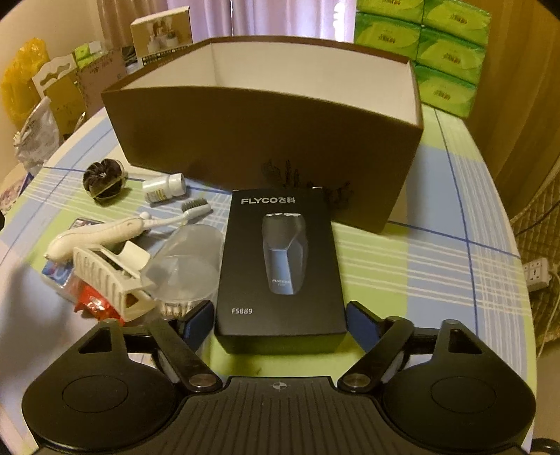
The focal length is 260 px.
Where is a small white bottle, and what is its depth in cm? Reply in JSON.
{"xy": [166, 187], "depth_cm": 26.4}
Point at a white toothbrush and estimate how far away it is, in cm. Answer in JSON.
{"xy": [105, 234], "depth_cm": 20.3}
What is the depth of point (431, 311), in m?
0.19
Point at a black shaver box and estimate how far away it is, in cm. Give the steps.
Position in the image: (280, 302)
Edge pixels: (220, 272), (338, 270)
Span in pixels = sqrt((338 - 220)**2 + (272 - 270)**2) = 118 px
Real span ~ 7.6 cm
Distance from the camera = focal length * real span / span in pixels = 260 * 7.6 / 118 = 16.7 cm
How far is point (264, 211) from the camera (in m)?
0.19
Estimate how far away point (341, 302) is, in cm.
15.4
